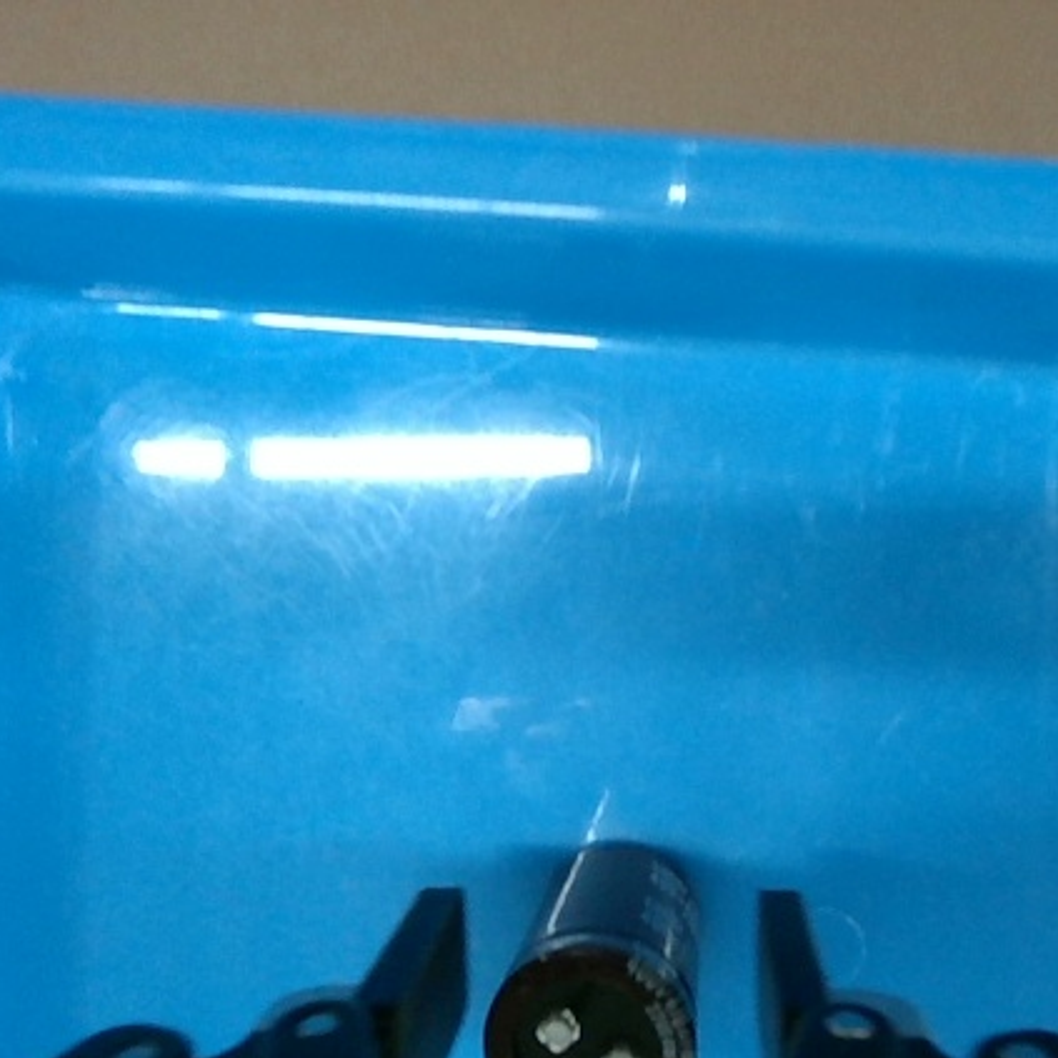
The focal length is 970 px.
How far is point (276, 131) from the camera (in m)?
0.14
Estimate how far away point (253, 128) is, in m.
0.14
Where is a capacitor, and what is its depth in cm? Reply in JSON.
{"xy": [591, 1044], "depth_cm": 13.0}
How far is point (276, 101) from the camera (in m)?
0.17
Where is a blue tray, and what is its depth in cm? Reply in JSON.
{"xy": [378, 511], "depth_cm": 17.5}
